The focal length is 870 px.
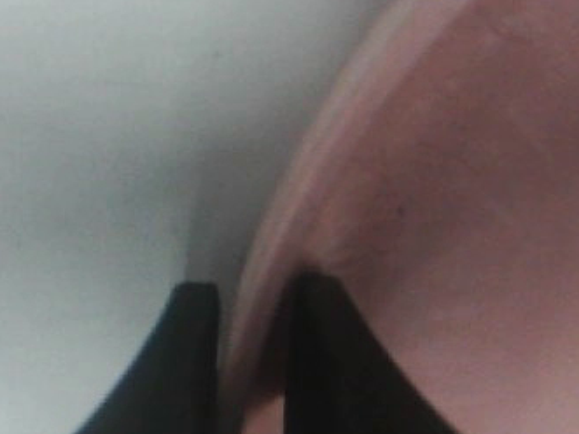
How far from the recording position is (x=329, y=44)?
0.11 metres

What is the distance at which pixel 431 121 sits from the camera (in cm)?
11.3

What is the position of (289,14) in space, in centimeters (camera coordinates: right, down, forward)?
(0.0, -2.5, 10.6)

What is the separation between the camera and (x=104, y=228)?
0.382ft

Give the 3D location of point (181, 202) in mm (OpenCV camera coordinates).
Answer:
(-14, -2, 116)

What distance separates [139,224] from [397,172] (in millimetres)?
35

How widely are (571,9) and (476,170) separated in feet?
0.08

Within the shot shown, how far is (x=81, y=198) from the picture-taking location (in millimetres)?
114

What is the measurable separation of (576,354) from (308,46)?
0.06 m

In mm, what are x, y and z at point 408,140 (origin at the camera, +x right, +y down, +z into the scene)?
(15, -10, 113)

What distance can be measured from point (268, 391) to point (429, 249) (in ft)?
0.10

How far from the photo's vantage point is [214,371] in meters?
0.10

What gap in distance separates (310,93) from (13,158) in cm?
3.9

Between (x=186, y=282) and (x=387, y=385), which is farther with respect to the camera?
(x=186, y=282)

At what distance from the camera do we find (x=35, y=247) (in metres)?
0.12

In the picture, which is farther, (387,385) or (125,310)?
(125,310)

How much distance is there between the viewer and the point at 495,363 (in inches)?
5.26

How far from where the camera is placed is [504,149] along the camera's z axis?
11.7 centimetres

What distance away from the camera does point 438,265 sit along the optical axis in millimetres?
124

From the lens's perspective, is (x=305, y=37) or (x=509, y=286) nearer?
(x=305, y=37)
